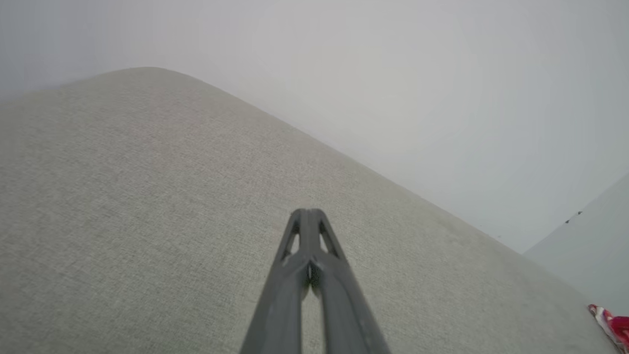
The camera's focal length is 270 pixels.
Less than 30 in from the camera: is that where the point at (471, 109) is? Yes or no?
Yes
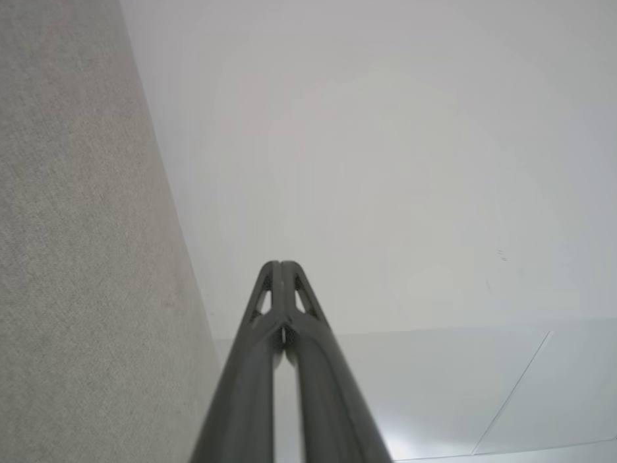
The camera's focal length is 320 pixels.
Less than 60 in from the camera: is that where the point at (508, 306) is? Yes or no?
Yes
